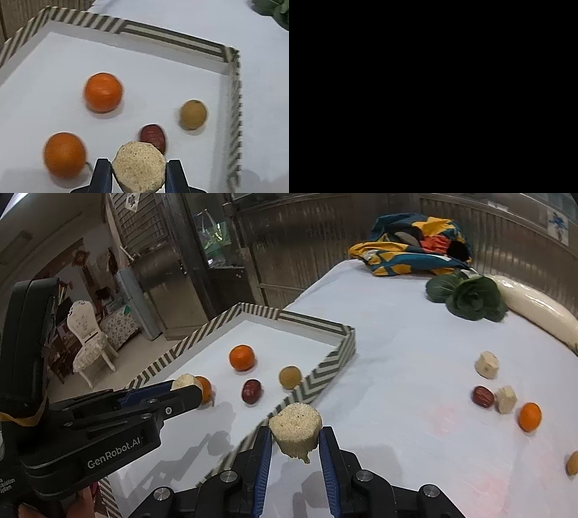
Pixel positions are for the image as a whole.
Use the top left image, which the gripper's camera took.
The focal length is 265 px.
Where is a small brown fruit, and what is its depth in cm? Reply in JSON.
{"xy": [193, 115], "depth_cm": 21.7}
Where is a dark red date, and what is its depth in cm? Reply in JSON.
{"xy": [152, 135], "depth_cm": 20.1}
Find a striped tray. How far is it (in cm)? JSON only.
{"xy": [127, 26], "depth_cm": 28.0}
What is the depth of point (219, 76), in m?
0.28
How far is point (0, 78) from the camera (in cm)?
23.8
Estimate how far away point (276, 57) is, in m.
0.33
